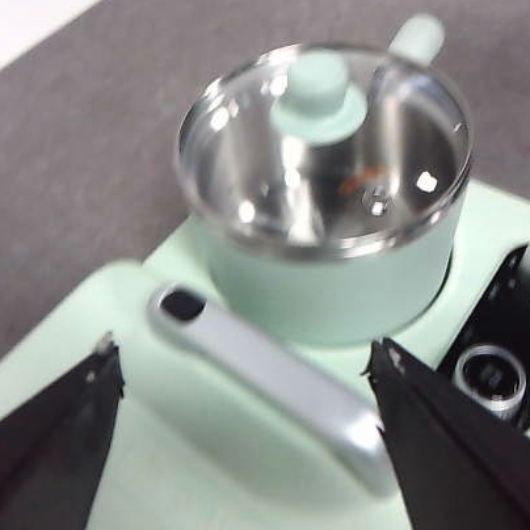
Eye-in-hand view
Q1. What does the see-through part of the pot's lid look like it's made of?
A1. Clear glass

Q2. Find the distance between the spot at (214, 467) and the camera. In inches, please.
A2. 10.7

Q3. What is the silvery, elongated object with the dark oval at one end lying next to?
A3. The pot with the lid

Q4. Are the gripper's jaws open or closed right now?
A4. Open

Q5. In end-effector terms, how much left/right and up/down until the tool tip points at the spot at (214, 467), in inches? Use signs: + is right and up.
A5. (-0.6, -5.1)

